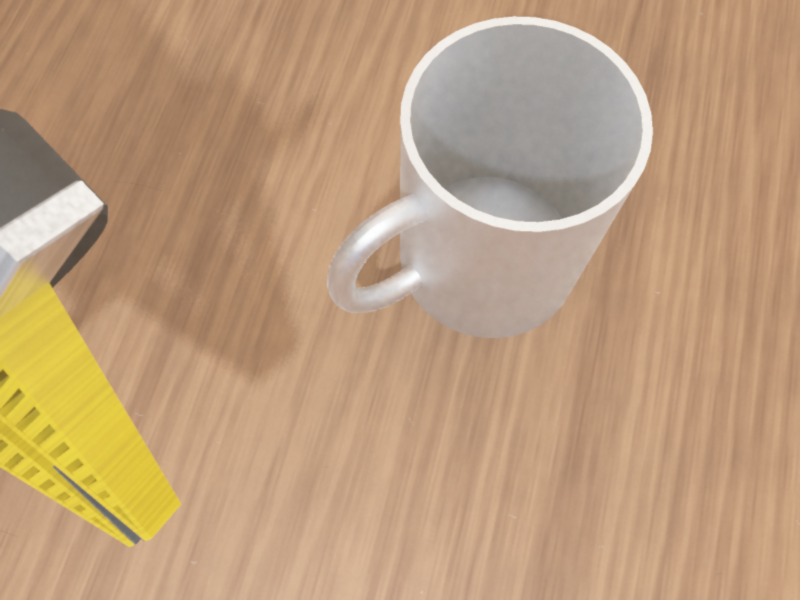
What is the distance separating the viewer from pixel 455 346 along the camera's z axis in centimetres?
31.7

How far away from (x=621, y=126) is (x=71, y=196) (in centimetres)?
18.8

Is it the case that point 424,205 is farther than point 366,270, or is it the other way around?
point 366,270

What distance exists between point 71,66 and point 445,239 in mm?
232

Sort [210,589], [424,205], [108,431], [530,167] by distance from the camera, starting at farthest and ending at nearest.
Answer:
[530,167] > [210,589] > [424,205] > [108,431]

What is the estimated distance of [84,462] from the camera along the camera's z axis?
0.503 ft

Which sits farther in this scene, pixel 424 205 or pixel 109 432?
pixel 424 205

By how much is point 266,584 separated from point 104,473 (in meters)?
0.147

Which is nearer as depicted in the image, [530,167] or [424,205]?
[424,205]

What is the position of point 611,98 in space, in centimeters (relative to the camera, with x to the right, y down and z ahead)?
(7.1, -6.8, 25.3)

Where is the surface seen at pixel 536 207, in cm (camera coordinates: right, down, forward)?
(6.1, -4.1, 33.5)

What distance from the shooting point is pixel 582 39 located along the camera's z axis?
24.5 centimetres

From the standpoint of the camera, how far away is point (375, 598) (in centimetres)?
28.2

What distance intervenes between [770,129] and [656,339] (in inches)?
4.84

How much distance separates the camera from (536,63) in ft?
0.867

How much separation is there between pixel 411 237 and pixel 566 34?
3.41 inches

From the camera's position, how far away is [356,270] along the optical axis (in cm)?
24.7

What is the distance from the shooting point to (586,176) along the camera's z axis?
29.4 cm

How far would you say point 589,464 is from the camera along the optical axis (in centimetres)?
29.9

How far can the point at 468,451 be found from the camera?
11.86 inches

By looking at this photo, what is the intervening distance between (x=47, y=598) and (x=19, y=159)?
0.203 m

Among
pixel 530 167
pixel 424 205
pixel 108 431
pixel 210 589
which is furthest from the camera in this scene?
pixel 530 167

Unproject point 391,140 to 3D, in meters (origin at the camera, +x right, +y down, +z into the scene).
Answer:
(-0.004, -0.075, 0.352)
